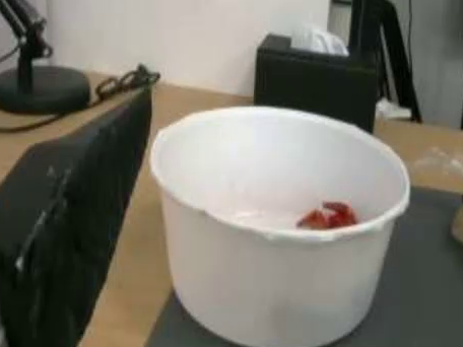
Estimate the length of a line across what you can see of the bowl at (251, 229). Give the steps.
Physical size ≈ 18.5 cm
Edges: (166, 229), (392, 229)
Size in the image = 392 - 166 = 226 px
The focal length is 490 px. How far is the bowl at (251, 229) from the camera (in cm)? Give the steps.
Distance = focal length × physical size / size in the image = 490 × 18.5 / 226 = 40.1 cm
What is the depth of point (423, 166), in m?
0.741
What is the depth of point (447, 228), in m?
0.583
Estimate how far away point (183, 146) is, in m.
0.491
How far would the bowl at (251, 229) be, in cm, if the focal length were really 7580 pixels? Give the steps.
Distance = focal length × physical size / size in the image = 7580 × 18.5 / 226 = 620.5 cm
